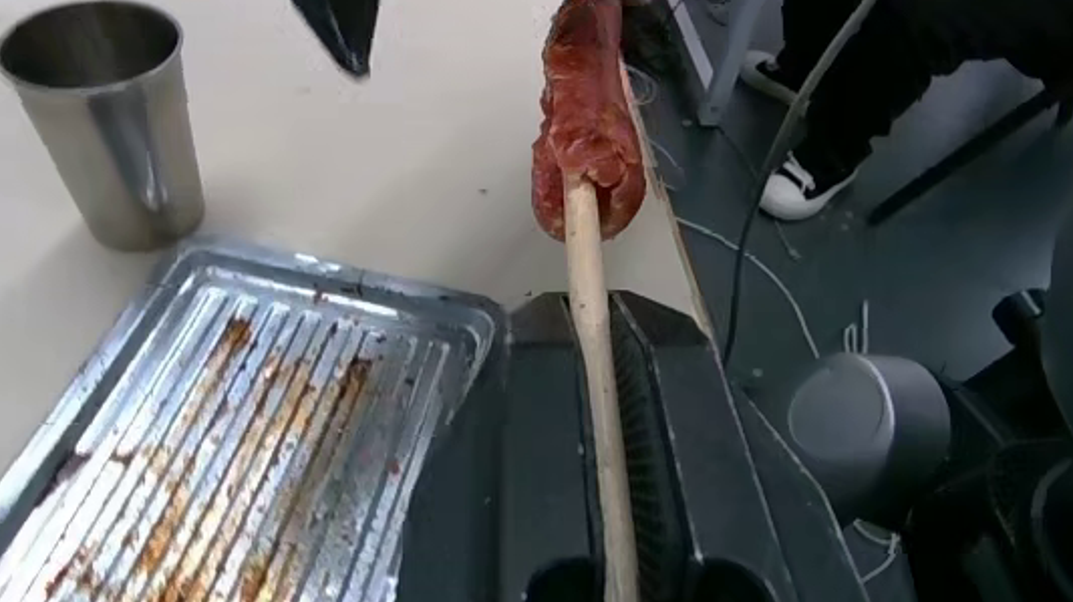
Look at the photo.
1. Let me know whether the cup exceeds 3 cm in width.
yes
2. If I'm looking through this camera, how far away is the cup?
The cup sits about 29.8 cm away.
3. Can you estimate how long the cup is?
Best guess, 10.6 cm.
